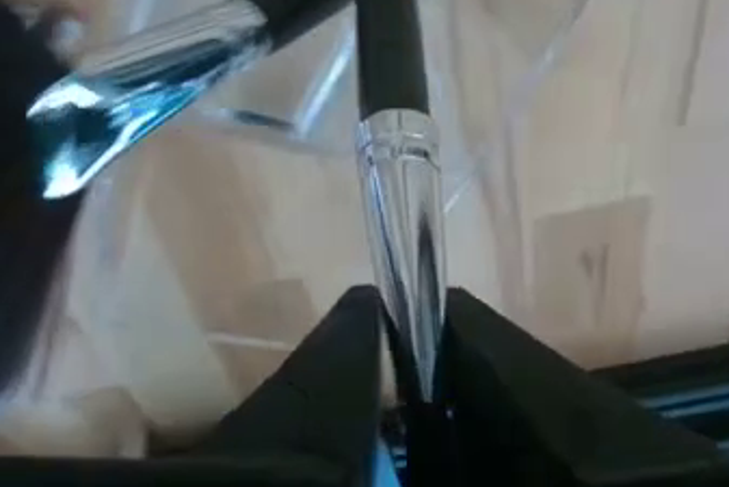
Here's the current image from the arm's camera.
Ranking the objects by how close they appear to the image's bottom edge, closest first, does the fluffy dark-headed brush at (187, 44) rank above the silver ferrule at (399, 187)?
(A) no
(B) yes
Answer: A
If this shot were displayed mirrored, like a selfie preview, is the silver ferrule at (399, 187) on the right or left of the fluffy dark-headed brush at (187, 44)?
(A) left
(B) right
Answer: A
